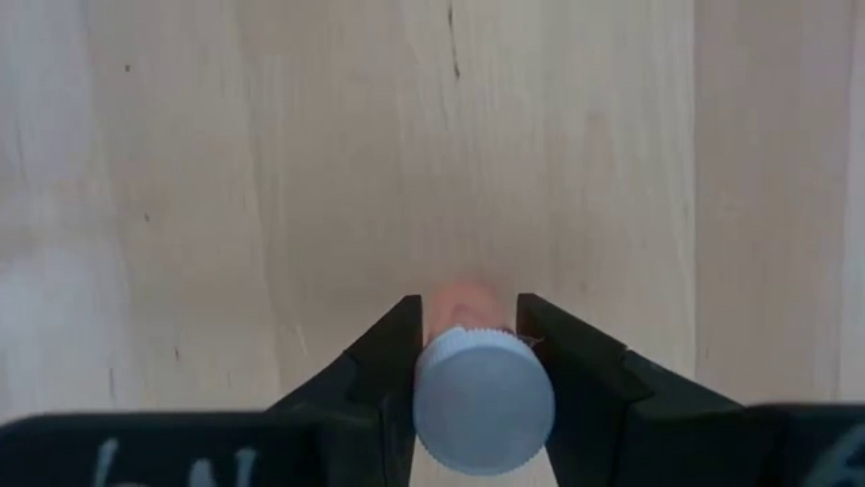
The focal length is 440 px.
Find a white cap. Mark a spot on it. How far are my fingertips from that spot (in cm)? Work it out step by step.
Where the fingertips would meet: pixel (477, 312), depth ≈ 10.9 cm
White cap: pixel (484, 399), depth ≈ 7.6 cm
Ahead = object depth − fingertip depth = 7.6 − 10.9 = -3.3 cm
Right of the fingertips ≈ -0.2 cm
Down from the fingertips ≈ 1.0 cm
Total distance = √(ahead² + right² + down²) = √((-3.3)² + (-0.2)² + 1.0²) = 3.5 cm
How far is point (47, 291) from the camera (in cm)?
14.7
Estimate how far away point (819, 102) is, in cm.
13.5
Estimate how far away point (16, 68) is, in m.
0.139
